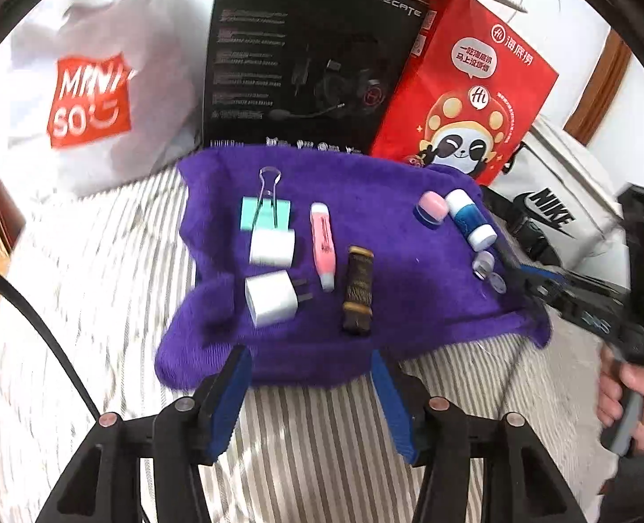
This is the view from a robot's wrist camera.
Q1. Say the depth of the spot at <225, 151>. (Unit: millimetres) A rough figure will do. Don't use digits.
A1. two hundred thirty-eight millimetres

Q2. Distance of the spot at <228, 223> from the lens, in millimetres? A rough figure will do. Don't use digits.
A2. two hundred seventeen millimetres

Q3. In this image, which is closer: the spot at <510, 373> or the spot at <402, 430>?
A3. the spot at <402, 430>

